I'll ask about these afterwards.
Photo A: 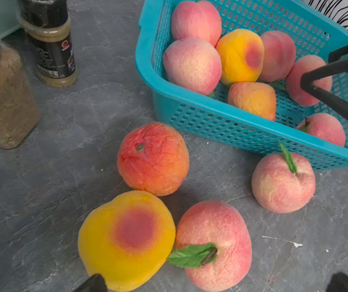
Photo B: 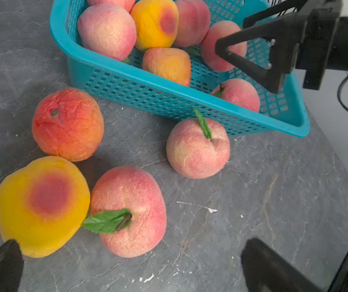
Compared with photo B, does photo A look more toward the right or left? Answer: left
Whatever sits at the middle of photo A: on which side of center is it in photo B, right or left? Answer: left
